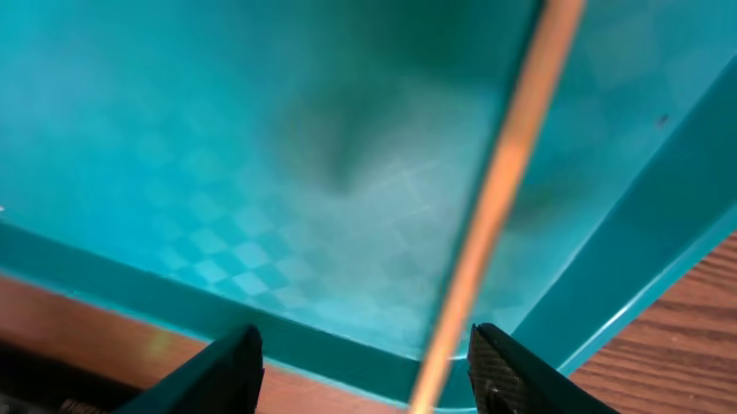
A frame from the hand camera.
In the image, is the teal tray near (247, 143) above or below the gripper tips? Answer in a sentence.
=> The teal tray near (247, 143) appears above the gripper tips in the image.
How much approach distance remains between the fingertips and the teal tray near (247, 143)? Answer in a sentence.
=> It's 3.7 centimetres.
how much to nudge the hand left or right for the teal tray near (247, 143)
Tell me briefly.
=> Roughly 3.5 centimetres left.
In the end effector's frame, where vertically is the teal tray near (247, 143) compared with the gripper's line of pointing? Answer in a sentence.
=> I'd say 4.2 centimetres up.
